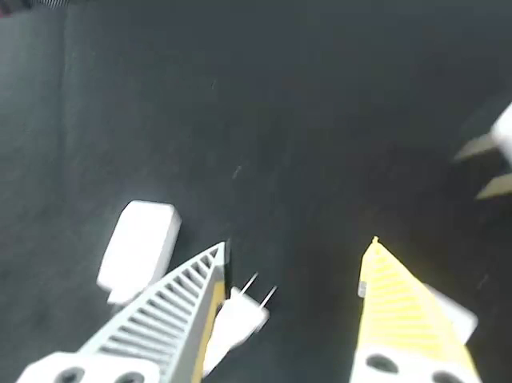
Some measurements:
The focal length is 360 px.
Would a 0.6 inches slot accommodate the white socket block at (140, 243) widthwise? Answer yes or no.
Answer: No.
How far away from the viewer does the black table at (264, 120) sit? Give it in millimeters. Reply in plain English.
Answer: The black table at (264, 120) has a depth from the camera of 271 millimeters.
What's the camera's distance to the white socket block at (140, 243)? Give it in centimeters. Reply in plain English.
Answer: From the lens, the white socket block at (140, 243) is about 21 centimeters away.
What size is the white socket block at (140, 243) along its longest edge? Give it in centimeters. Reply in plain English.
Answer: Measured along its longest side, the white socket block at (140, 243) is about 6 centimeters.
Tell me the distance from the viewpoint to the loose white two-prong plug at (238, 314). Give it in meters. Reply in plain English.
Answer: The camera sees the loose white two-prong plug at (238, 314) at a depth of 0.20 meters.
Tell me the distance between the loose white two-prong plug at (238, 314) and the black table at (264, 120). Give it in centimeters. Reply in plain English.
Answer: A string stretched from the loose white two-prong plug at (238, 314) to the black table at (264, 120) would measure 14 centimeters.
